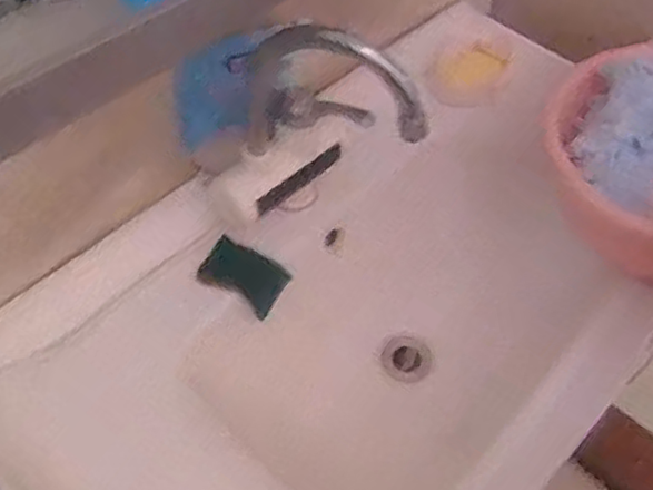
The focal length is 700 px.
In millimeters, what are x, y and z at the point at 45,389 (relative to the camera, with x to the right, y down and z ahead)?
(-248, 127, 626)

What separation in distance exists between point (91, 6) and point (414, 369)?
53.9 cm

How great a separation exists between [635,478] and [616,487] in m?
0.041

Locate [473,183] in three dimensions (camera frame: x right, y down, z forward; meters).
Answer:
(0.179, -0.075, 0.853)

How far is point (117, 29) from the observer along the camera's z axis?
1.508 ft

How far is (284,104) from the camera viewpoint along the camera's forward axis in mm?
687

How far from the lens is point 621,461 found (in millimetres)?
1372

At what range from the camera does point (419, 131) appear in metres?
0.591

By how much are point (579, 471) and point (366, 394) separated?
0.825 m

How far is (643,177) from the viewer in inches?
28.12

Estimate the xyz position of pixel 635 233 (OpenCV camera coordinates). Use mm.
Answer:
(279, -11, 624)

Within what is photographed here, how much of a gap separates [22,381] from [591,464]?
3.789 feet

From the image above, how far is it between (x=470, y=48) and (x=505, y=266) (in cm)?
27.2

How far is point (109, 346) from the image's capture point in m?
0.661

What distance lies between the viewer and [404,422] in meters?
0.775

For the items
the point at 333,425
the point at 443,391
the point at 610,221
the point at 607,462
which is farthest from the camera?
the point at 607,462

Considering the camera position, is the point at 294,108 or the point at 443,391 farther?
the point at 443,391

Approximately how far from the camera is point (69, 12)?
1.483 feet

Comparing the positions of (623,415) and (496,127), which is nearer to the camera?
(496,127)

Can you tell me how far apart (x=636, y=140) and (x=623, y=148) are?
1.5cm

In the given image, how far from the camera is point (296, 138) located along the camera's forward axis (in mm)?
704

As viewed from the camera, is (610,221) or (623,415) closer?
(610,221)

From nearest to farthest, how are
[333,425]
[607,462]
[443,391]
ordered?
[333,425] → [443,391] → [607,462]
